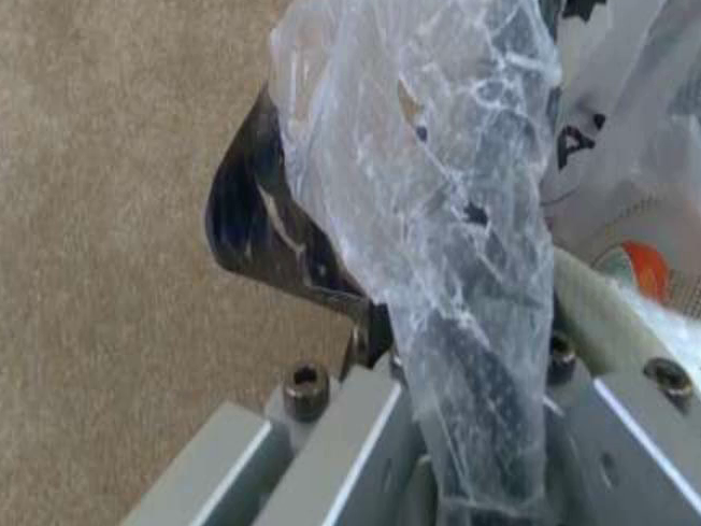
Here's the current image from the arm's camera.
Checking: how far is point (96, 524) from my camera right now in centimetres?
40.0 centimetres
Work out which of point (166, 411) and point (182, 16) is closer to the camera.
Point (166, 411)
Along the viewing direction, how far away is point (15, 201) in centimetres?
46.2 centimetres
How far does point (15, 201) sit from point (90, 222) in centimetres?
6.2 centimetres
Please report the distance between the lens and point (90, 222). I need it in centimetres.
46.2 centimetres
What's the z-distance of point (157, 3) from the camera in centimetres?
53.0 centimetres
depth from camera for point (154, 254)
I need it in centimetres.
45.8 centimetres
What's the as-the-crow-flies distance from point (96, 524) to point (166, 411) in centimetres?
7.2 centimetres
